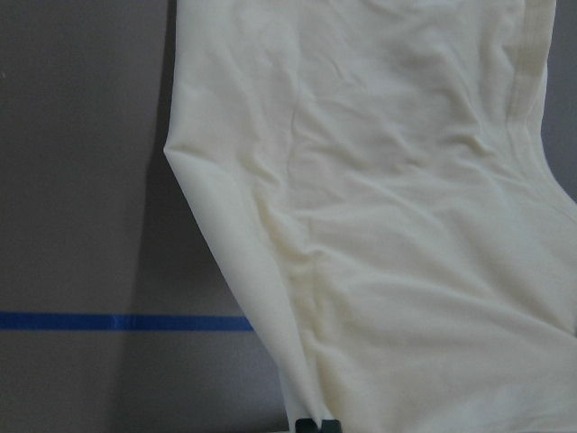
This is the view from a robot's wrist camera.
How far from the camera would you say the fabric located at (x=389, y=180) is? Tell me briefly. -> The depth is 12.4 inches.
Work out how far the spot at (x=136, y=185) is from the camera's viewpoint. Tell me briefly. -> I'd say 9.9 inches.
depth from camera for the spot at (x=334, y=87)
Tell me briefly. -> It's about 11.5 inches away.
Give the depth of the spot at (x=96, y=191) relative to the camera. Tell me briefly. -> The camera is 9.6 inches from the spot at (x=96, y=191).
From where the camera stands, is the spot at (x=273, y=191) or the spot at (x=399, y=58) closer? Tell me briefly. -> The spot at (x=273, y=191) is closest.
Seen from the camera, which is farther off, the spot at (x=544, y=90) or the spot at (x=31, y=280)? Tell me briefly. -> Farther: the spot at (x=544, y=90)
Tell me how far it is between the fabric located at (x=389, y=180) and the spot at (x=273, y=191). Tell me briefly. -> It's about 3.8 inches.
